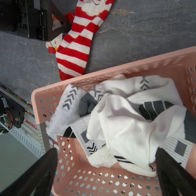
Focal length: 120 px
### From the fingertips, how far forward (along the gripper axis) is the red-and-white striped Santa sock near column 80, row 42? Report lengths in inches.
8.0 inches

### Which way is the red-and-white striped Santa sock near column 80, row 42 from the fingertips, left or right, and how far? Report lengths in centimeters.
left 5.5 centimeters

